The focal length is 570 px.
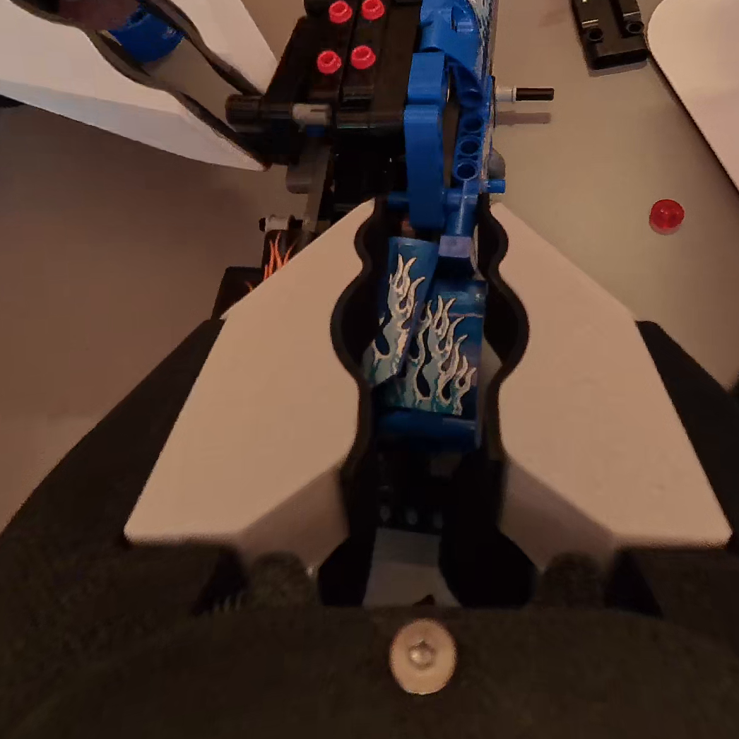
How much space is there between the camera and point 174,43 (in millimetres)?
266

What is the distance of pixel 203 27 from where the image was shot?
12.9 centimetres

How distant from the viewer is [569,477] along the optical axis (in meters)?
0.070

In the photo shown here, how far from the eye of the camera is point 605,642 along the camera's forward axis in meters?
0.054

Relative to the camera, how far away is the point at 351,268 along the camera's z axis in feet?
0.347

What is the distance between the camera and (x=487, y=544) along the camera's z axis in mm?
178

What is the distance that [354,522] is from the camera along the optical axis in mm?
81

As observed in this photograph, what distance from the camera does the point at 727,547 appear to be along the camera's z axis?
63 mm

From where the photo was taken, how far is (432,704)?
52 millimetres

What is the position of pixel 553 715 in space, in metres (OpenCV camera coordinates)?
(0.015, 0.027, 0.051)

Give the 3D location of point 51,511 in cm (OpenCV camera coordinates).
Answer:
(-3.5, 1.5, 7.4)
